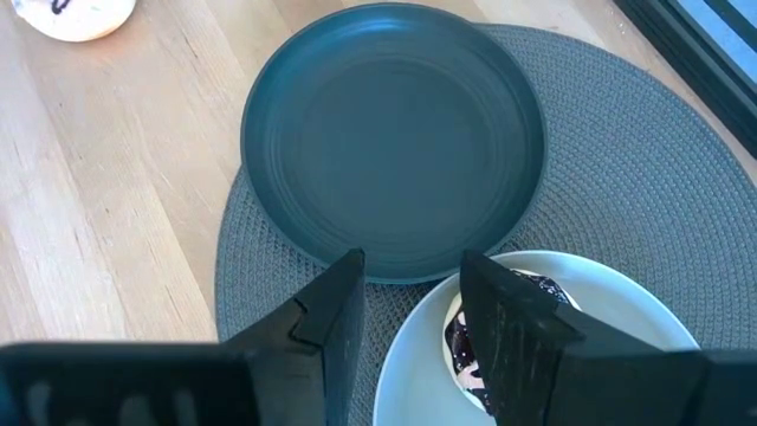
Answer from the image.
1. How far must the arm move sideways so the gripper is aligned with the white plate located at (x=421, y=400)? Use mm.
Right: 16 millimetres
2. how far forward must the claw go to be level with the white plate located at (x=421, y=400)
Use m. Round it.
~0.07 metres
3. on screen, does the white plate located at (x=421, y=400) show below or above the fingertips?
Below
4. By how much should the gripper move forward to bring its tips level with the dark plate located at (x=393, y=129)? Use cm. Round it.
~18 centimetres
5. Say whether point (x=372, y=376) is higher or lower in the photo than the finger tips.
Lower
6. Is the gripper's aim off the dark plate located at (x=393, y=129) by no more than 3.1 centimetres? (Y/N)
Y
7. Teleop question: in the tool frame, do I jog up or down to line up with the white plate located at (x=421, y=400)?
Down
